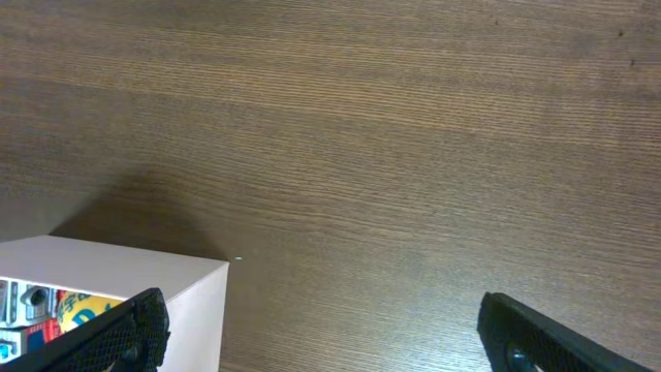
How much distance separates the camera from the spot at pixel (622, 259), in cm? 27.0
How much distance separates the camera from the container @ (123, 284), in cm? 22.6
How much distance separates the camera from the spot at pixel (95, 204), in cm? 31.4
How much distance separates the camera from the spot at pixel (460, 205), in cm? 28.2
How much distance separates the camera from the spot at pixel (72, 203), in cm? 31.7
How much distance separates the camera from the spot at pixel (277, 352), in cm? 30.1
